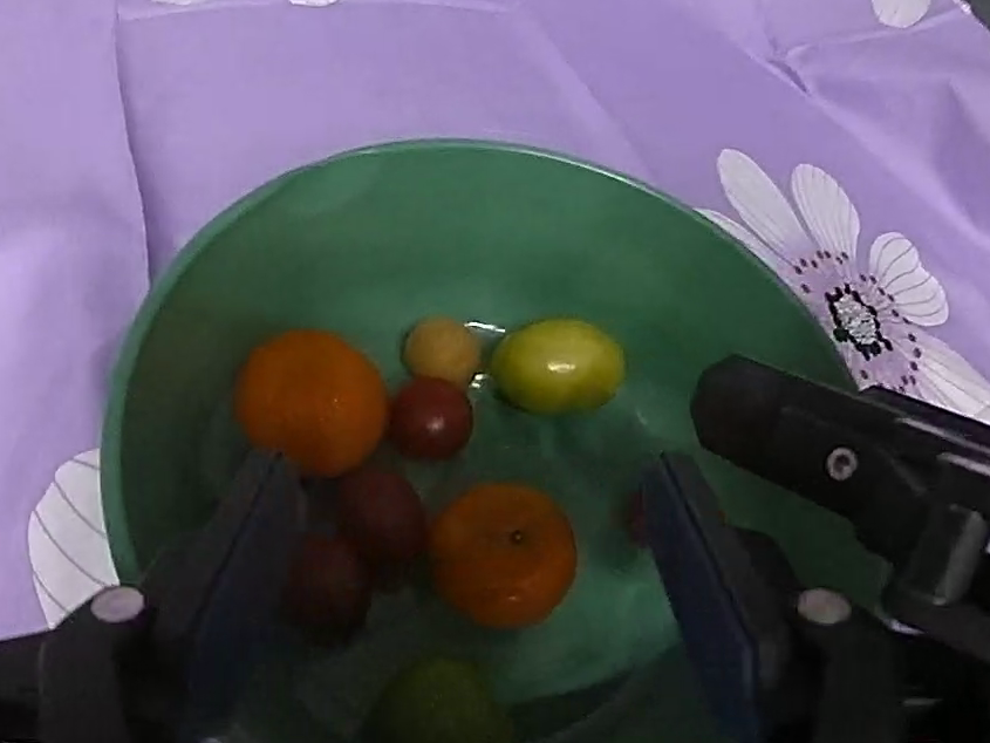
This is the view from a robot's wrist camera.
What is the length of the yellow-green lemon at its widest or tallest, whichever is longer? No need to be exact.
About 47 mm, I think.

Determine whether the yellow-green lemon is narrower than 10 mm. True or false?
False.

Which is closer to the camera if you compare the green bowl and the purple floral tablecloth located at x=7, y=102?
That would be the green bowl.

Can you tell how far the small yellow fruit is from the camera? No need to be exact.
It's roughly 240 mm from the lens.

